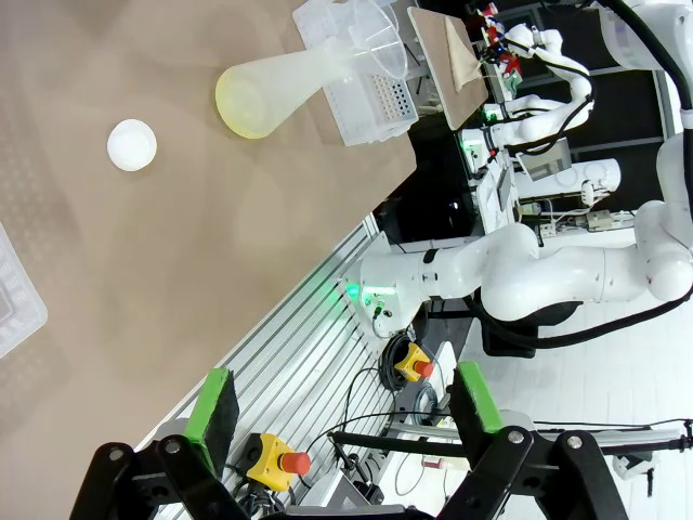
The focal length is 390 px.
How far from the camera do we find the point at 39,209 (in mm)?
266

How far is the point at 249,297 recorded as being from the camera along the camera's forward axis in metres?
0.467

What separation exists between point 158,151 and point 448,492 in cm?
129.4

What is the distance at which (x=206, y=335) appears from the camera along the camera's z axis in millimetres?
409

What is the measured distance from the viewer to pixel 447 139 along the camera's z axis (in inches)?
72.27

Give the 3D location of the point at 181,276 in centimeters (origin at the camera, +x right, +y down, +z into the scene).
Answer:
(-17.3, 1.1, 39.0)

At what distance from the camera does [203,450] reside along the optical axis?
0.321 ft

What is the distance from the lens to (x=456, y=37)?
1.911m

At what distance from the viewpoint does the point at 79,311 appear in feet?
0.963

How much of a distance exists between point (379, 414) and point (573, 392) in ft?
8.096

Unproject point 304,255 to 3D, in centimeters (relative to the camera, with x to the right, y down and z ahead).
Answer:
(-5.8, -1.6, 55.9)

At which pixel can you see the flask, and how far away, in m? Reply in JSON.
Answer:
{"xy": [277, 93], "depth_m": 0.414}

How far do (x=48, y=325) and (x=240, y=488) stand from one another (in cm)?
44.9

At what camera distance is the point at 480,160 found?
1.786 m

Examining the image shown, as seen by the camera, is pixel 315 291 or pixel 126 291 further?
pixel 315 291

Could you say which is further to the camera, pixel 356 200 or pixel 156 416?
pixel 356 200

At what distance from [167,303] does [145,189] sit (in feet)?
0.394

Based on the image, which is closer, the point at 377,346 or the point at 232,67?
the point at 232,67
